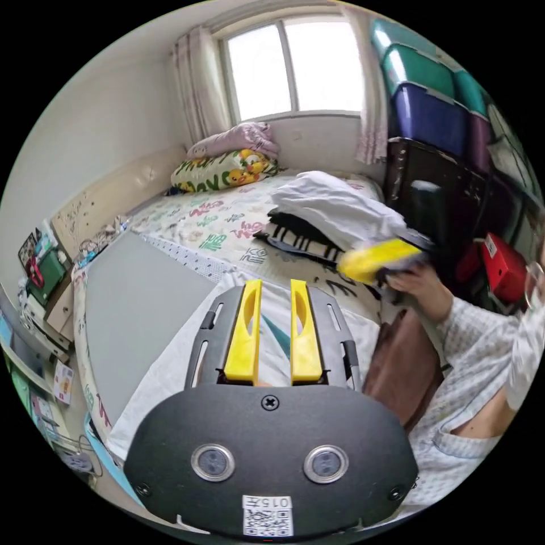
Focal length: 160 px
**Question:** If I drew a straight line from the point at (156, 161) to the point at (285, 177), how long would it be, in centimetres?
**Answer:** 217 centimetres

**Question:** If I drew a straight line from the point at (354, 179) to the point at (227, 243), how long would it be, in centimetres?
**Answer:** 137 centimetres

**Question:** If I drew a straight line from the point at (239, 185) to the point at (394, 181), how long would it be, in centimetres?
**Answer:** 132 centimetres

**Question:** Which one is farther, camera-wise: the point at (285, 177) or the point at (156, 161)?
**Answer:** the point at (156, 161)

